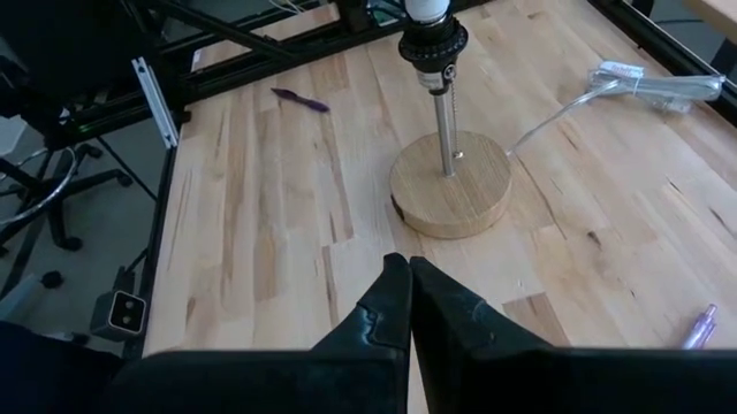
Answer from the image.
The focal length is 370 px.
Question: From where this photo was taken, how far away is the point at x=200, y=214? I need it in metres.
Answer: 0.533

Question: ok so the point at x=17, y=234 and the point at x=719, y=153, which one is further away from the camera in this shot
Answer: point at x=17, y=234

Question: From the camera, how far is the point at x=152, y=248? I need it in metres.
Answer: 0.514

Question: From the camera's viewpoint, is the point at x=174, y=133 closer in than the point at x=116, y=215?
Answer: yep

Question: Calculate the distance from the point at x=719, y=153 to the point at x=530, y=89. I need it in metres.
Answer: 0.223

